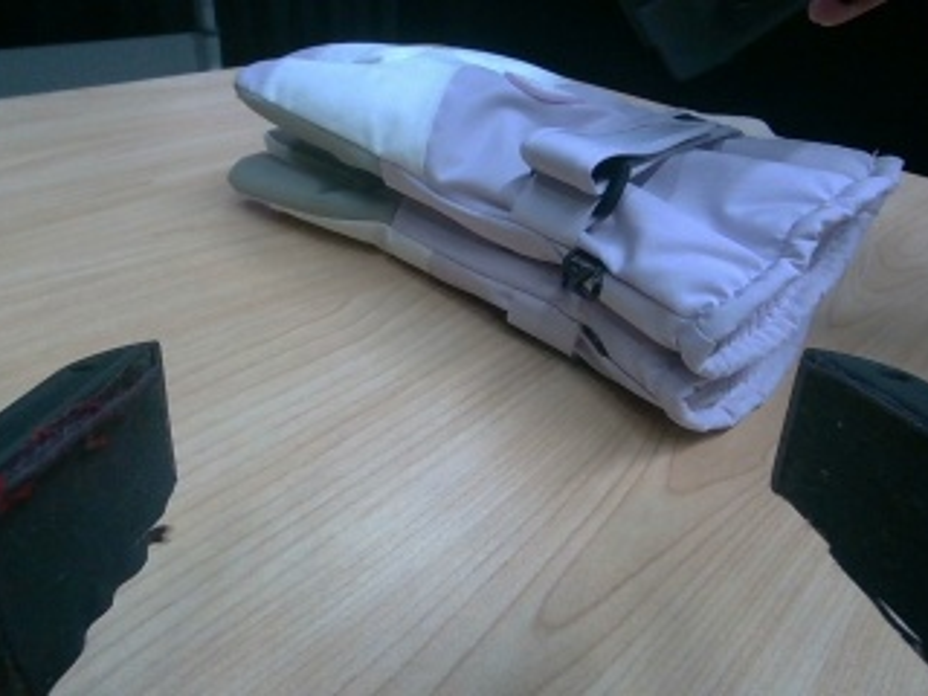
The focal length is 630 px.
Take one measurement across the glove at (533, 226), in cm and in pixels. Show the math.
Real size ≈ 22.8 cm
Edges: (263, 156), (819, 300)
Apparent size = √((819 − 263)² + (300 − 156)²) = 574 px
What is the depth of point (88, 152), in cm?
34.9
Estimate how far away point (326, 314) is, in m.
0.232
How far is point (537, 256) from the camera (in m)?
0.200
